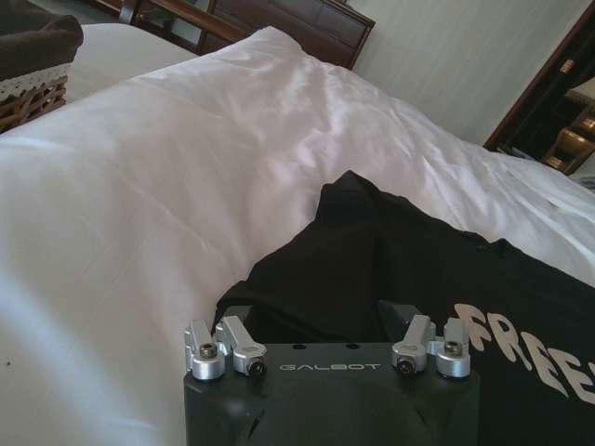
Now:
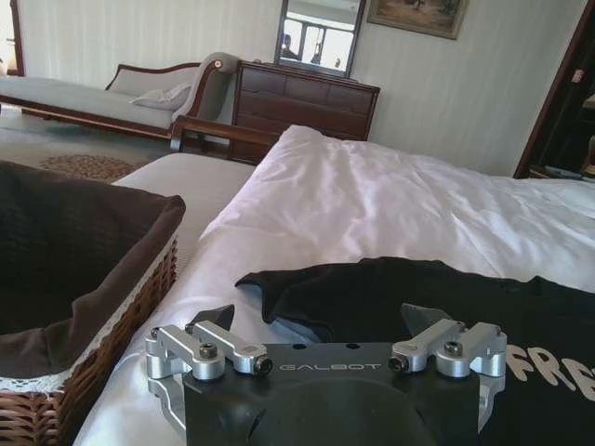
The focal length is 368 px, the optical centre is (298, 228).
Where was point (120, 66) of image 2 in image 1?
out of view
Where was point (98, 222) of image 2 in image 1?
out of view
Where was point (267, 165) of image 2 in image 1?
[227, 50]
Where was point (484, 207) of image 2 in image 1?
[456, 163]
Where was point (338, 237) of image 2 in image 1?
[292, 142]
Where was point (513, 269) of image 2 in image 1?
[476, 227]
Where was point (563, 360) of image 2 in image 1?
[523, 334]
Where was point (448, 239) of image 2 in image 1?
[416, 180]
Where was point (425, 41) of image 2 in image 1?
out of view
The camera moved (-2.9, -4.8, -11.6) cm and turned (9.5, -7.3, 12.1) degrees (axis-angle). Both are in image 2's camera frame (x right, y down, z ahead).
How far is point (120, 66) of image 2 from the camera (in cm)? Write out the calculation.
Match in image 1: out of view, so can't triangulate
Depth ≈ 323.1 cm
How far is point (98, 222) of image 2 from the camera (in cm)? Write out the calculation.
Match in image 1: out of view, so can't triangulate
Depth ≈ 50.6 cm
